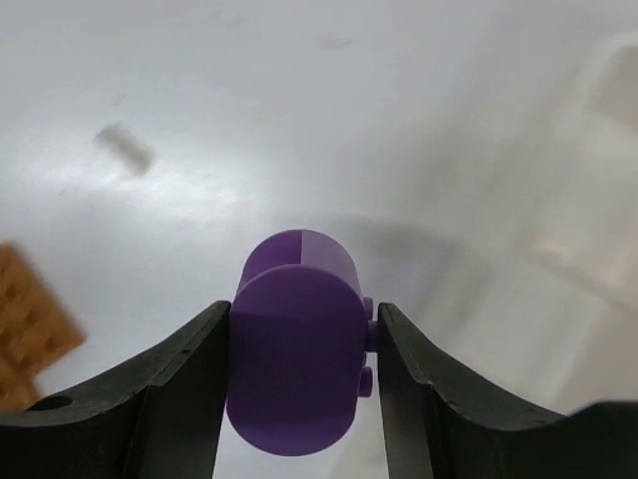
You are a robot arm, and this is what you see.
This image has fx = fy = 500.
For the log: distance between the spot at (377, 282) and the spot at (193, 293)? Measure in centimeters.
9.5 cm.

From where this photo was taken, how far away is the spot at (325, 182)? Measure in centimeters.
25.4 cm.

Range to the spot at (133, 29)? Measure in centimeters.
24.8 cm.

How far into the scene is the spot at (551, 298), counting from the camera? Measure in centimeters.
25.4 cm.

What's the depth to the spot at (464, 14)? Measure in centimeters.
24.7 cm.

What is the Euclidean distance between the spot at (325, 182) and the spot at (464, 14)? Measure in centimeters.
10.8 cm.

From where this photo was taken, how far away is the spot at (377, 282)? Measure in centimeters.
25.7 cm.

